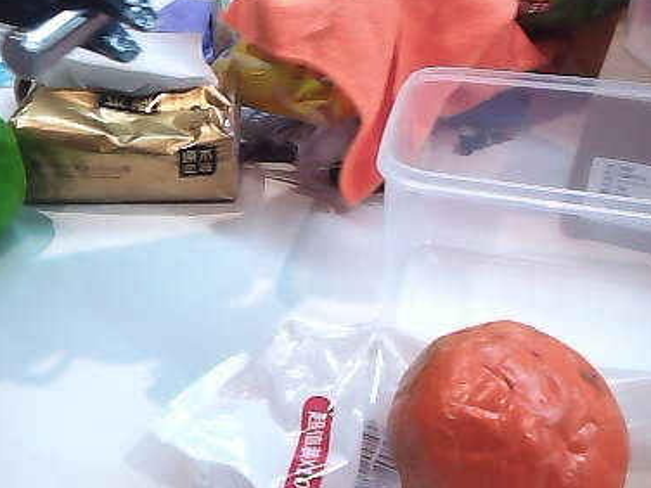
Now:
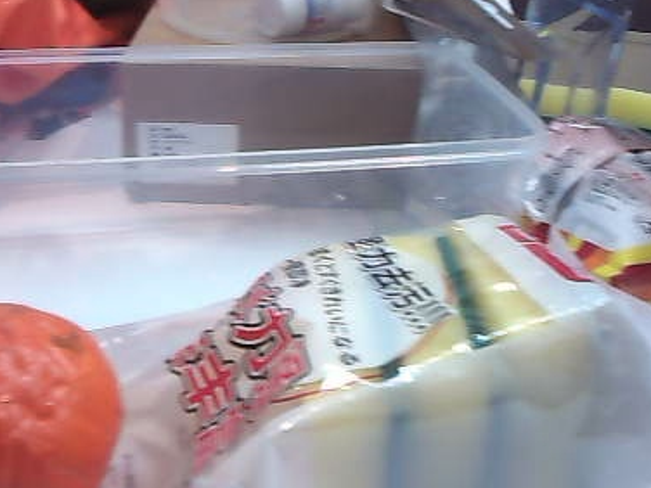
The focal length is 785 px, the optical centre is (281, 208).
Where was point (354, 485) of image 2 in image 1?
out of view
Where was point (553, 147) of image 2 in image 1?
out of view
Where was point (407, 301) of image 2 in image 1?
out of view
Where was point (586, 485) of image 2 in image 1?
out of view
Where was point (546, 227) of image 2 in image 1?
out of view
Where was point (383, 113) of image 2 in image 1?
out of view
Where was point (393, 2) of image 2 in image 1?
out of view
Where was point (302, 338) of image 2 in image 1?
out of view
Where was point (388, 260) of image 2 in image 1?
out of view
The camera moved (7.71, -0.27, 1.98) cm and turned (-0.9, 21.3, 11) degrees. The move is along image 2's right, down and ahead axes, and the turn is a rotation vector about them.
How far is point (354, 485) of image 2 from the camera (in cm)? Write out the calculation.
In image 1: out of view, so can't triangulate
Estimated depth: about 22.4 cm
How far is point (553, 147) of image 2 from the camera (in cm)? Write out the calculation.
In image 1: out of view, so can't triangulate
Estimated depth: about 39.5 cm
